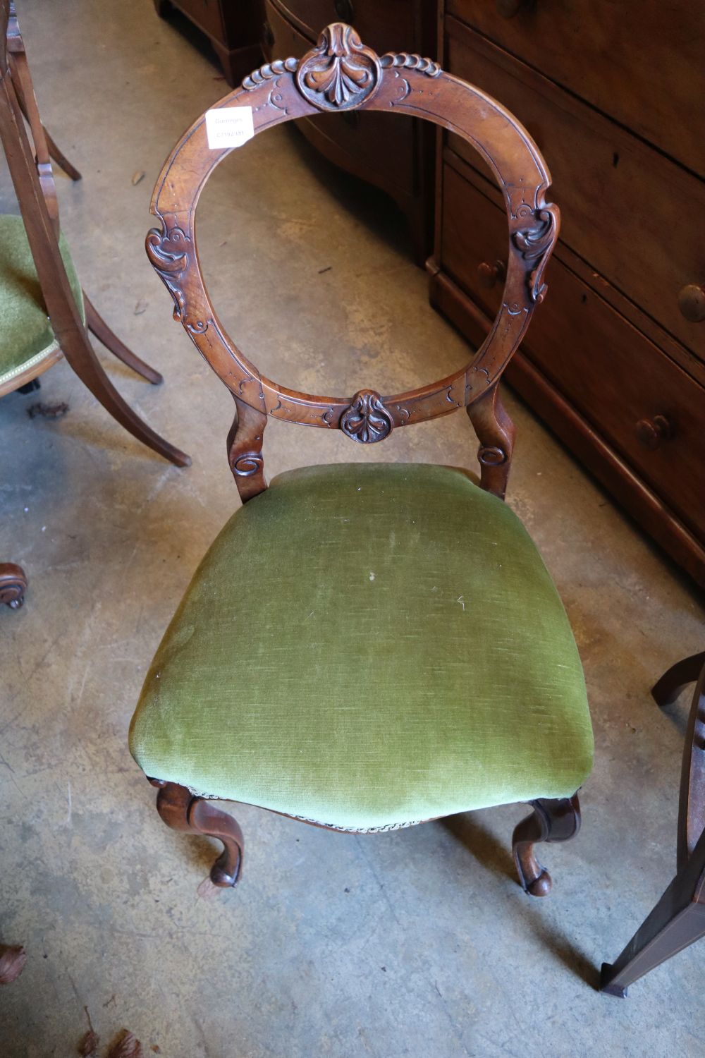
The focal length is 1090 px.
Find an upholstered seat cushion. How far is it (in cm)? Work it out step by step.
Location: (368, 657)
Edges: (149, 670), (574, 647)
Span in pixels = sqrt((574 - 149)^2 + (670 - 647)^2) = 426 px
True span ≈ 44.1 cm
Depth = focal length * true span / span in pixels = 1090 * 44.1 / 426 = 112.8 cm
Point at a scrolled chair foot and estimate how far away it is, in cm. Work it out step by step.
Location: (204, 824)
Edges: (158, 779), (241, 871)
Span in pixels = sqrt((241 - 158)^2 + (871 - 779)^2) = 124 px
True span ≈ 14.4 cm
Depth = focal length * true span / span in pixels = 1090 * 14.4 / 124 = 126.6 cm
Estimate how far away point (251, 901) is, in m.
1.429
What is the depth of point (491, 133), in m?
1.073
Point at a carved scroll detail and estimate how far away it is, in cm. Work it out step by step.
Location: (173, 270)
Edges: (158, 228), (192, 333)
Span in pixels = sqrt((192 - 158)^2 + (333 - 228)^2) = 110 px
True span ≈ 11.4 cm
Depth = focal length * true span / span in pixels = 1090 * 11.4 / 110 = 113.0 cm
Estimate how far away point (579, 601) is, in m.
1.693
